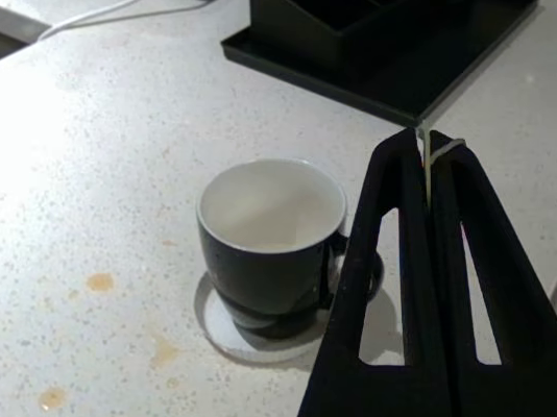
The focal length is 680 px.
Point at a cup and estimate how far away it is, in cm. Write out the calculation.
Location: (272, 203)
Opposite edges: (270, 159), (275, 336)
Apparent size = √((275 − 270)² + (336 − 159)²) = 177 px
Physical size ≈ 11.6 cm
Distance from the camera = focal length × physical size ÷ apparent size = 680 × 11.6 ÷ 177 = 44.6 cm
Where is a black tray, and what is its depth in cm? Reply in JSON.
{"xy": [407, 86], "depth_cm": 70.3}
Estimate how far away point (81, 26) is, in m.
0.766
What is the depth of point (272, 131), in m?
0.634
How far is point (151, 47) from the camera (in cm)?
73.7
